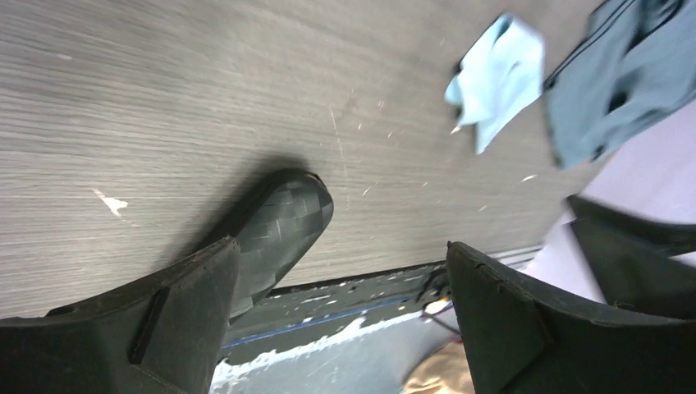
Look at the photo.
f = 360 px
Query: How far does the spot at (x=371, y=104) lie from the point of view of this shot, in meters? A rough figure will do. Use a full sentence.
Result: The distance between the lens and the spot at (x=371, y=104) is 0.26 m.
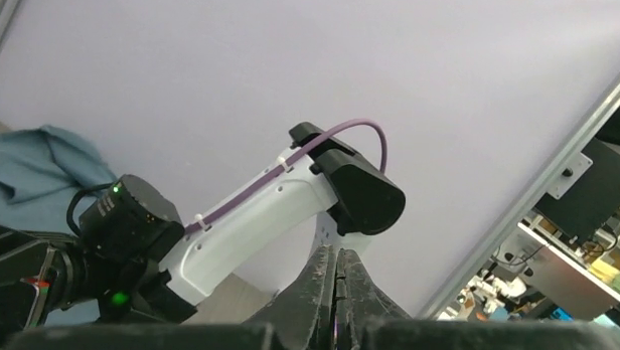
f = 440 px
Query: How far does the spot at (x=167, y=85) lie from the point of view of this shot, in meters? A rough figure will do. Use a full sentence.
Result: The distance between the lens and the spot at (x=167, y=85) is 0.86 m.
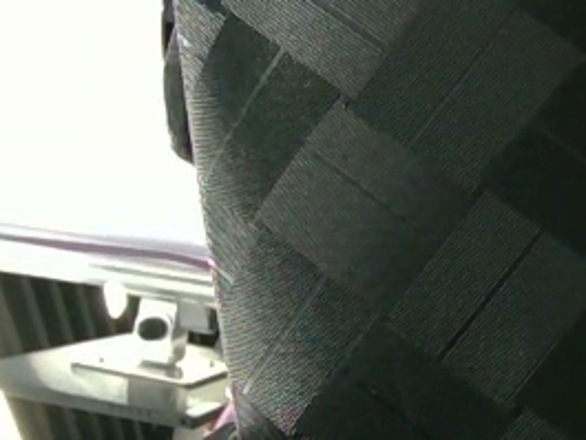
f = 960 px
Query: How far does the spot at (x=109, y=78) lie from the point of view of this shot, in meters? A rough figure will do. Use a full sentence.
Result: The distance between the lens and the spot at (x=109, y=78) is 0.81 m.
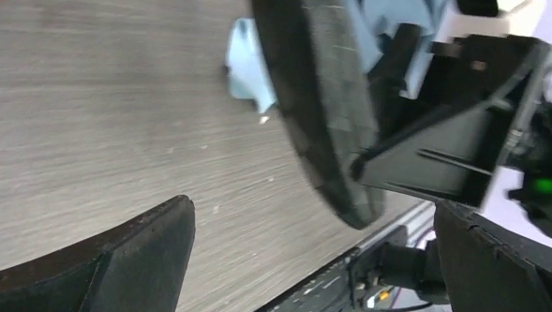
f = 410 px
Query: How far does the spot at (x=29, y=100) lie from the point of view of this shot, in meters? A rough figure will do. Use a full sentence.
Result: The distance between the lens and the spot at (x=29, y=100) is 0.26 m.
